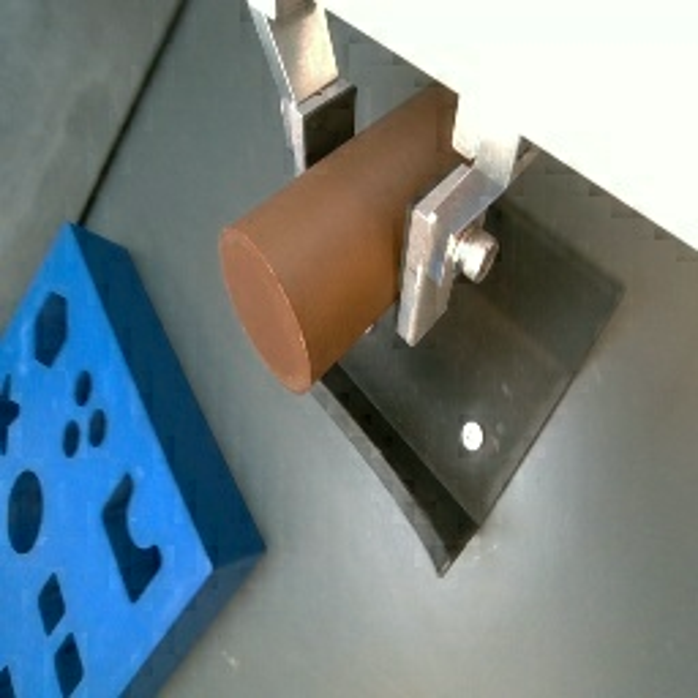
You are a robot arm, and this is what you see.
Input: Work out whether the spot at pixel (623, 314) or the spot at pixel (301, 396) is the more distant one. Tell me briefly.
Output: The spot at pixel (301, 396) lies farther out.
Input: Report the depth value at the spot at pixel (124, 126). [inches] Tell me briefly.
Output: The camera is 14.7 inches from the spot at pixel (124, 126).
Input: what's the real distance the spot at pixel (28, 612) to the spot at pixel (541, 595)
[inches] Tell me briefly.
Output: 12.4 inches or so.
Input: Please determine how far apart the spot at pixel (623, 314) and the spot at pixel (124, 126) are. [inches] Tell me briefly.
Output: ~15.5 inches
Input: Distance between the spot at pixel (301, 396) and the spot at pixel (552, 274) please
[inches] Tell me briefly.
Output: I get 5.9 inches.
